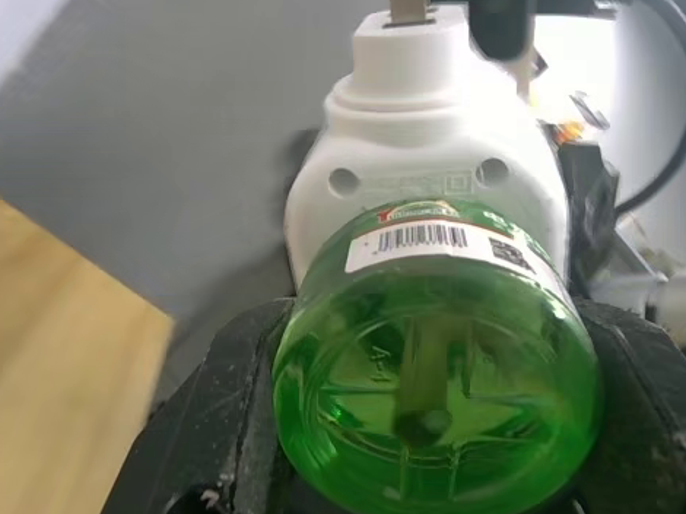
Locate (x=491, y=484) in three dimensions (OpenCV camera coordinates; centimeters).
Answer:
(2.0, 3.1, 7.7)

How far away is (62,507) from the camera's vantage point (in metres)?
0.34

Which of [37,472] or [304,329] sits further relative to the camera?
[37,472]

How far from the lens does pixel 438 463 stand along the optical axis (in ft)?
0.25

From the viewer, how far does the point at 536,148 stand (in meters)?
0.10

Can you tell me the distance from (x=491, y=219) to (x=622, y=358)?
0.086ft

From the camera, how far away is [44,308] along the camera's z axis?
46.9 cm

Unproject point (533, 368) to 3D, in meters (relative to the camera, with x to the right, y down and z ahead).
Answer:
(0.023, 0.014, 0.071)

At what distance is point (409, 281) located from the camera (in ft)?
0.23

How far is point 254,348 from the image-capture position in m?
0.08

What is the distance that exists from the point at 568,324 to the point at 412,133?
4.4 cm

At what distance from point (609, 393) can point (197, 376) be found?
52 mm

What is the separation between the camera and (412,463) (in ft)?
0.26

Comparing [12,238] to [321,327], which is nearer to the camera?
[321,327]

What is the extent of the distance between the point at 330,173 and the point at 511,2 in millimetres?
110

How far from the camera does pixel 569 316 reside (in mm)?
70

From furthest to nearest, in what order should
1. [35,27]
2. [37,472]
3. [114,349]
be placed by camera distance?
1. [35,27]
2. [114,349]
3. [37,472]
